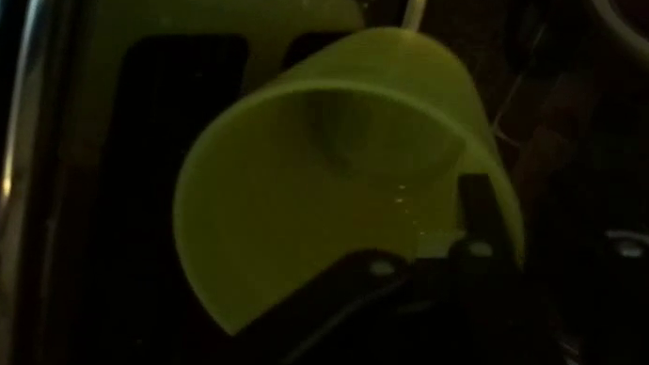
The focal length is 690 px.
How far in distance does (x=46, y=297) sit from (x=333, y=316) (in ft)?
0.327

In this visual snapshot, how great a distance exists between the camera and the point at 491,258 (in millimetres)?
123

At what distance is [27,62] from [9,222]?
40 millimetres

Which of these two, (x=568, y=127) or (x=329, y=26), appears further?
(x=568, y=127)

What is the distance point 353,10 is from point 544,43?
0.600m

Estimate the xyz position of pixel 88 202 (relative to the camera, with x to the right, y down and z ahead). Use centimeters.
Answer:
(-5.5, 0.5, 17.0)

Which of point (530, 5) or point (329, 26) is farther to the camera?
point (530, 5)

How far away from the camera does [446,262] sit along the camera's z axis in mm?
130

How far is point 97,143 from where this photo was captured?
161 millimetres

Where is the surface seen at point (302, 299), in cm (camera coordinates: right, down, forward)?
(-0.3, 1.9, 11.3)

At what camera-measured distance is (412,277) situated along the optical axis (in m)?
0.121

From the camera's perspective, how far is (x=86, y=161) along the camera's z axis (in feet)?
0.530

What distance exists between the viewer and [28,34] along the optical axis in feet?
0.445

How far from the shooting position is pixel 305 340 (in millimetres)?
102

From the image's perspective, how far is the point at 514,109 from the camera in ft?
2.522

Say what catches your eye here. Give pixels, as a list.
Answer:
- yellow cup (308, 212)

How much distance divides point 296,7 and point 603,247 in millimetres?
102
